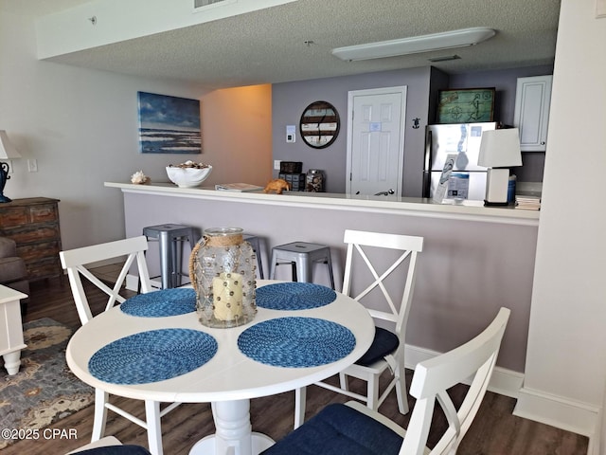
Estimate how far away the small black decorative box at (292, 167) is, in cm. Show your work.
Endpoints: (279, 167), (302, 167)
Actual size ≈ 31.0 cm
Size in the image = 302 − 279 = 23 px
Focal length ≈ 430 px
Depth = focal length × actual size ÷ size in the image = 430 × 31.0 ÷ 23 = 579.6 cm
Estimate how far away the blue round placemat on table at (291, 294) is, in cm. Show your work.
Endpoints: (256, 296), (336, 296)
Actual size ≈ 32.4 cm
Size in the image = 336 − 256 = 80 px
Depth = focal length × actual size ÷ size in the image = 430 × 32.4 ÷ 80 = 174.2 cm
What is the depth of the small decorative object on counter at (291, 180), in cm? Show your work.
Endpoints: (278, 177), (305, 177)
Actual size ≈ 36.3 cm
Size in the image = 305 − 278 = 27 px
Depth = focal length × actual size ÷ size in the image = 430 × 36.3 ÷ 27 = 578.1 cm
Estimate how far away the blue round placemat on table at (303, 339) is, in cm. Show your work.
Endpoints: (237, 342), (355, 342)
Actual size ≈ 36.1 cm
Size in the image = 355 − 237 = 118 px
Depth = focal length × actual size ÷ size in the image = 430 × 36.1 ÷ 118 = 131.6 cm
